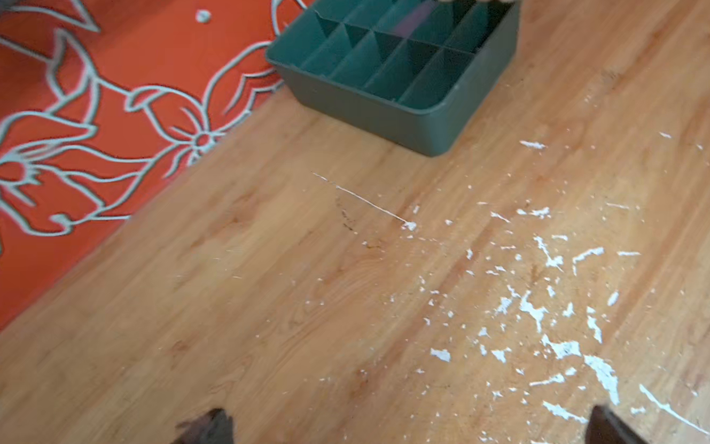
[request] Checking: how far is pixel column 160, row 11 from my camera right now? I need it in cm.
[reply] 51.9 cm.
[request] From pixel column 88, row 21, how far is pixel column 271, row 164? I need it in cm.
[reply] About 25.8 cm, straight-line.
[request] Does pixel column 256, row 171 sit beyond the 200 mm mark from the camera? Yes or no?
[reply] Yes
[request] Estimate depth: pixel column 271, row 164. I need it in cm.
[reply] Pixel column 271, row 164 sits about 54.8 cm away.
